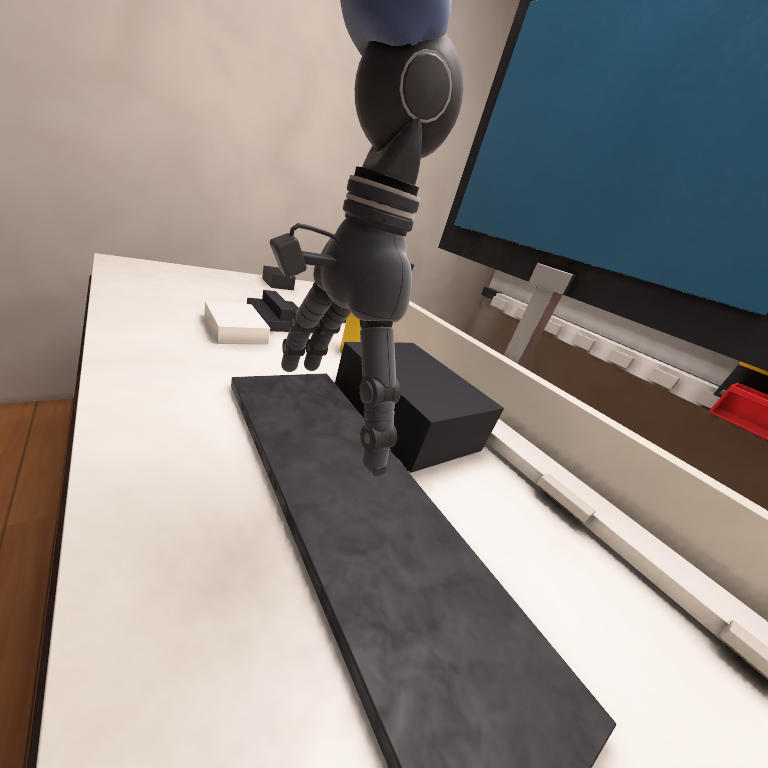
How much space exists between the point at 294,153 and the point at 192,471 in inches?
72.75

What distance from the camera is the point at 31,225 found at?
1.36 m

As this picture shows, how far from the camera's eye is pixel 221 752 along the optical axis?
26.5 centimetres

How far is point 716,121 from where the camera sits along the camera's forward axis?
0.58 m

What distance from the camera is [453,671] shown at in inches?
13.23

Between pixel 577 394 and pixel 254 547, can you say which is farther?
pixel 577 394

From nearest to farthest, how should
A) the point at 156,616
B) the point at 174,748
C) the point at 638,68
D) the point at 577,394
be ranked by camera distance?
the point at 174,748 < the point at 156,616 < the point at 638,68 < the point at 577,394

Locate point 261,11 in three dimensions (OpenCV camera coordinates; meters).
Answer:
(-0.522, -1.589, 1.405)

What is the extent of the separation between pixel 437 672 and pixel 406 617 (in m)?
0.06

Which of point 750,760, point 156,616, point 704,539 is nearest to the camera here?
point 156,616

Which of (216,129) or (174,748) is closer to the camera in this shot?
(174,748)

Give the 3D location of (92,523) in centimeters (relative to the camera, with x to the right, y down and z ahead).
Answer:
(-34.3, 16.4, 38.8)

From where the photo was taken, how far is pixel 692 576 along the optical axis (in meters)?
0.53

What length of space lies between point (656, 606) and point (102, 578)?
74.6 centimetres

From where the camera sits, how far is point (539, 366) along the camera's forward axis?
282.0 cm

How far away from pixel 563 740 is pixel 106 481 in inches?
23.28

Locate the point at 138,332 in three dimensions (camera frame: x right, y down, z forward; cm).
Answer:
(-58.8, -12.3, 78.8)

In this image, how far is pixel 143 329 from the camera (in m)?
0.81

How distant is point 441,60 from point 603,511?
0.71 m

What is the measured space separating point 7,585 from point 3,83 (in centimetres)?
169.0

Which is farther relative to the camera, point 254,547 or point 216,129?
point 216,129

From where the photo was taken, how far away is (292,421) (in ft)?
2.02

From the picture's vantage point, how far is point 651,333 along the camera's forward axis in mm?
1704
